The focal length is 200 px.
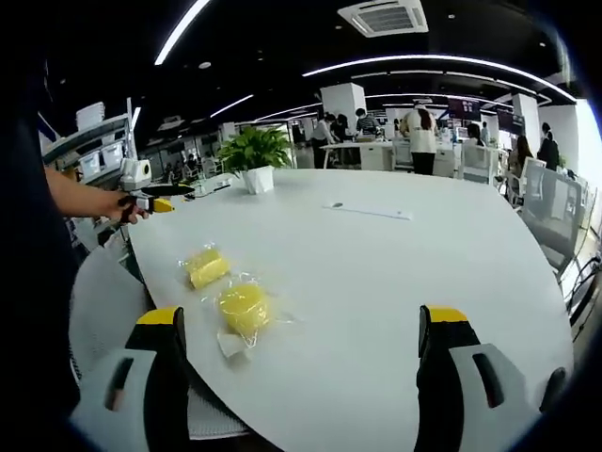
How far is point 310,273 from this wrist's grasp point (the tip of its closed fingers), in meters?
0.242

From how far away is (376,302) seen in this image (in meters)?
0.273

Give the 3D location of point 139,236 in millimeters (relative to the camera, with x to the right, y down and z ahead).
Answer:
(-745, 68, 680)

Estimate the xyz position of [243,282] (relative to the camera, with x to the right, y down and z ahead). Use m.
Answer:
(-0.117, 0.118, 0.366)

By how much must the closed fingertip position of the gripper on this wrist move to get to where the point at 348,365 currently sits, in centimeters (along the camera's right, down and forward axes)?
(4.4, 11.8, 6.1)

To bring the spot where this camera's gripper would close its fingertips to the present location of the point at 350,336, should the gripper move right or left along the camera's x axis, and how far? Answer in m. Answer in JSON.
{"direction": "right", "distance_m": 0.053}

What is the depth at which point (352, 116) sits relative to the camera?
4.991m

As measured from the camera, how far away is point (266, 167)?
2.912 feet

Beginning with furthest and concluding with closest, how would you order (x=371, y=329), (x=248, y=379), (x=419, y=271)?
(x=419, y=271)
(x=371, y=329)
(x=248, y=379)

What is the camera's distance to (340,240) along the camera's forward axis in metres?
0.457

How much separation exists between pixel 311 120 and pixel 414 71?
366.4cm

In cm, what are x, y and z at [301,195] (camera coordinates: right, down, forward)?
(-0.4, -11.1, 81.8)

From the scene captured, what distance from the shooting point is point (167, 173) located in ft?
17.298

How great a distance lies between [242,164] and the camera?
2.810ft

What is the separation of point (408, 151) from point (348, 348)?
313.1cm

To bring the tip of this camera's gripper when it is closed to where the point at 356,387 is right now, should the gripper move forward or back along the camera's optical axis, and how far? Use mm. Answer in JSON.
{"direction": "forward", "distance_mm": 31}

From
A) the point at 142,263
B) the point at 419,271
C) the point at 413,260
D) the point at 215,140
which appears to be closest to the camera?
the point at 419,271

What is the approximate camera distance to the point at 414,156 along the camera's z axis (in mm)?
2220

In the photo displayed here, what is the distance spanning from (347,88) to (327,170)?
5059 mm

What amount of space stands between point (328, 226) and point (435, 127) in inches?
101.39

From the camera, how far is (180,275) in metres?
0.401

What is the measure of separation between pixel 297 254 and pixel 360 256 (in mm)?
136

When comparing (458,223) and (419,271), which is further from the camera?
(458,223)

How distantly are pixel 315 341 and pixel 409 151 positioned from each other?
3.132 metres

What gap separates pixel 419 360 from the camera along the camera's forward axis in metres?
0.167

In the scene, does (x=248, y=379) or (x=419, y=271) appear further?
(x=419, y=271)
